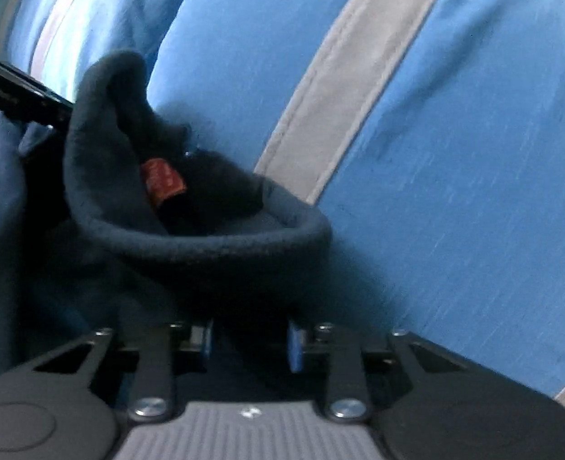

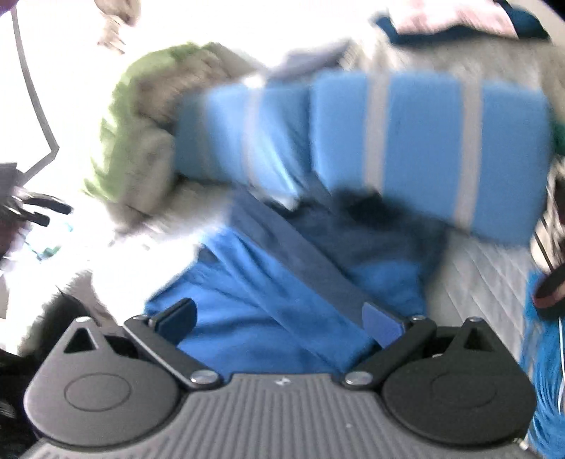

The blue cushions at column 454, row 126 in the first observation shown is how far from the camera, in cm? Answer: 12.9
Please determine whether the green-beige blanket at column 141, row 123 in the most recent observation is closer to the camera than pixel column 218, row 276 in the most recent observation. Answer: no
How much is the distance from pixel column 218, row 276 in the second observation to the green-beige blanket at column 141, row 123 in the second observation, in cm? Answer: 73.9
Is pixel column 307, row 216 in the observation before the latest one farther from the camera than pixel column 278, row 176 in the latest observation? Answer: no
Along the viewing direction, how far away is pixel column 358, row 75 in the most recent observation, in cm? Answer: 49.7
